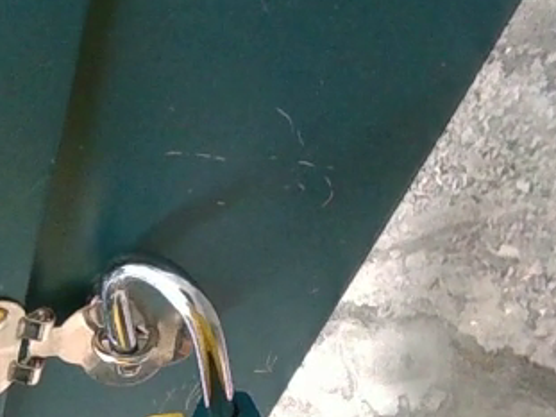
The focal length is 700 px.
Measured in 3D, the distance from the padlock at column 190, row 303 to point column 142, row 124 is 2.5 cm.
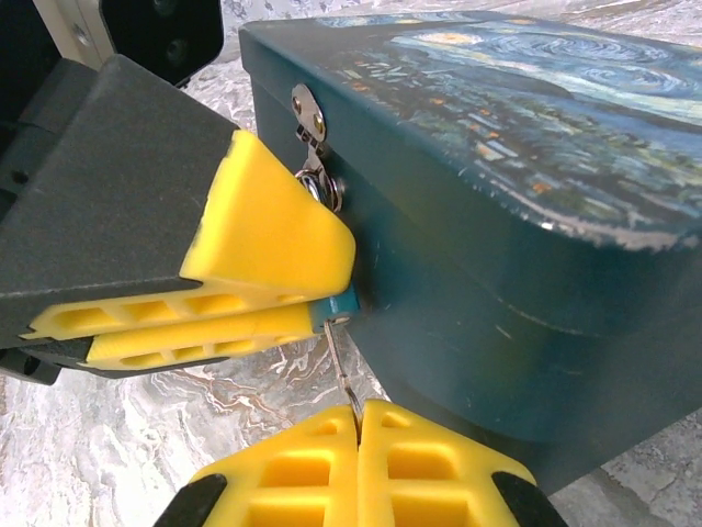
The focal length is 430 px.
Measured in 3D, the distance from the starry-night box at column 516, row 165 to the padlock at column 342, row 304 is 5.5 cm.
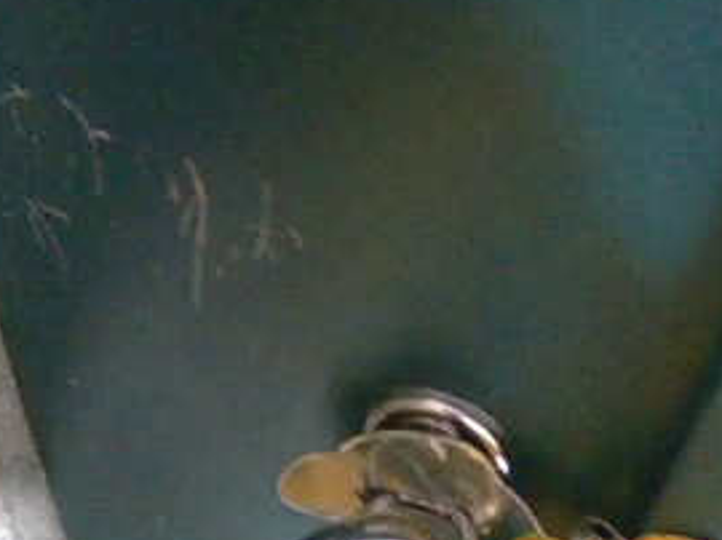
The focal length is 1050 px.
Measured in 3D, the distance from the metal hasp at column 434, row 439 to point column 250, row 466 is 2.5 cm.
